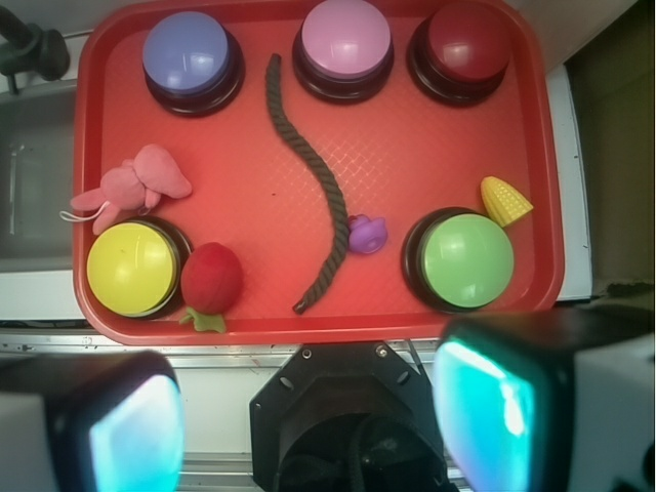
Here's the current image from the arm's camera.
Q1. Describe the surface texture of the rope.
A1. Twisted, ridged strands

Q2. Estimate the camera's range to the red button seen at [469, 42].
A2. about 246 mm

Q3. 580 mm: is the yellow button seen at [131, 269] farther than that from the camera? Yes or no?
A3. no

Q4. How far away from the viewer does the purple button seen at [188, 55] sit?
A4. about 251 mm

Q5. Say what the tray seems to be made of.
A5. The tray seems to be made of plastic.

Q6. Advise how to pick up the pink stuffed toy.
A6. Grip its soft body gently

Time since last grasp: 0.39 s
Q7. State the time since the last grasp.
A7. 0.39 s

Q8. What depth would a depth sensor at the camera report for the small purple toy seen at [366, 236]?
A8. about 260 mm

